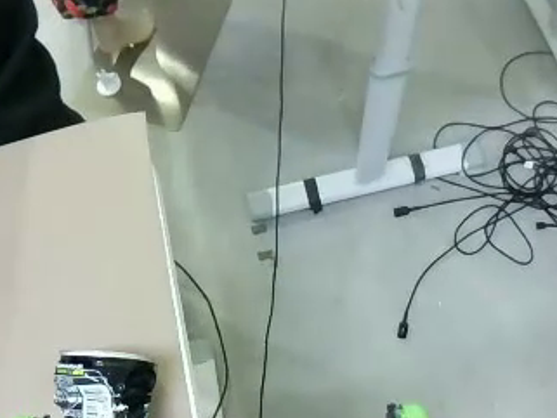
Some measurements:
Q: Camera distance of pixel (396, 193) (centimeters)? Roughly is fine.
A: I'd say 128 centimeters.
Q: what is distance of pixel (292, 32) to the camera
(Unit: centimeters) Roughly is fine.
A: 146 centimeters, roughly.
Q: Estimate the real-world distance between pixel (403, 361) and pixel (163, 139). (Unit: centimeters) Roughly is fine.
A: roughly 70 centimeters
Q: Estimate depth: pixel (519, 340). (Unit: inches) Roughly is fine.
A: Estimated at 45 inches.
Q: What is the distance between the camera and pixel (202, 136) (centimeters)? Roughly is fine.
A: It's about 137 centimeters away.
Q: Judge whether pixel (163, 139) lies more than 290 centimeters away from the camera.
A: No.
